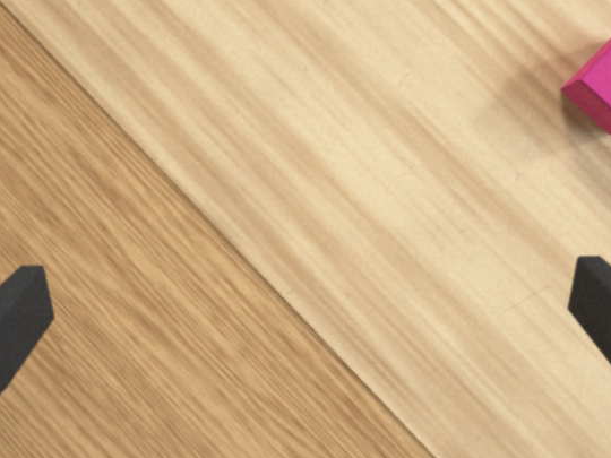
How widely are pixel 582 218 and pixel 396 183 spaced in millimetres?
81

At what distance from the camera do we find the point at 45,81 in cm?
29.3

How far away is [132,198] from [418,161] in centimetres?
13.9

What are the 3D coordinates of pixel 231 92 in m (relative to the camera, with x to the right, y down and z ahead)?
(-0.035, -0.064, 0.275)

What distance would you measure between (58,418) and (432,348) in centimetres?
19.6

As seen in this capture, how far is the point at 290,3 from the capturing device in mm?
267

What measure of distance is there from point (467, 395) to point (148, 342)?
0.156 m

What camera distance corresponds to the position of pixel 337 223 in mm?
272

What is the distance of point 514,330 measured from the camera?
264 mm

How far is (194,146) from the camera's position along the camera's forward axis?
0.281 metres

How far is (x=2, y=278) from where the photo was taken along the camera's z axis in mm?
307

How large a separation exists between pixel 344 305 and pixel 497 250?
7.3cm

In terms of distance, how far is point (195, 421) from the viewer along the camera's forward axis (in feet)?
0.973

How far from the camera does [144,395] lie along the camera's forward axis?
300mm

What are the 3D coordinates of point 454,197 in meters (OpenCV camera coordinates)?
(0.066, -0.014, 0.262)

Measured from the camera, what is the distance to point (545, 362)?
263mm

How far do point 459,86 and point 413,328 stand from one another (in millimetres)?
111

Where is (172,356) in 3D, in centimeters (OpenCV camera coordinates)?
(-6.6, 6.4, 29.5)
